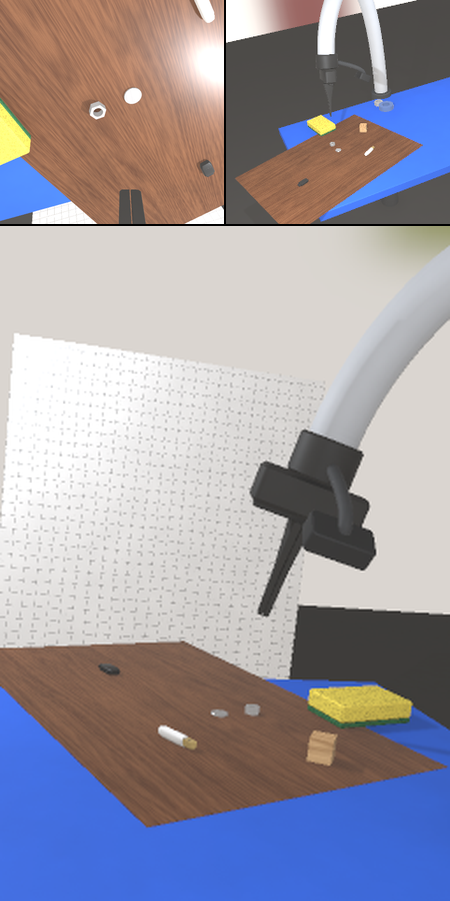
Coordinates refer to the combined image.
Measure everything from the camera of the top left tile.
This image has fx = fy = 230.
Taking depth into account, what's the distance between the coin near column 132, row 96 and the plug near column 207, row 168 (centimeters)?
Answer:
Approx. 18.9cm
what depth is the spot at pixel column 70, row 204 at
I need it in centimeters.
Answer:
Approx. 74.1cm
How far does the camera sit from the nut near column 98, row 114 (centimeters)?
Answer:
Approx. 25.4cm
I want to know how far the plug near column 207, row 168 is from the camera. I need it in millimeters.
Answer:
Approx. 349mm
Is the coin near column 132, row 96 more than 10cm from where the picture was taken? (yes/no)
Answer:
Yes
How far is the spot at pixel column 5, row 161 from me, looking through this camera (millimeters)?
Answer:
Approx. 234mm
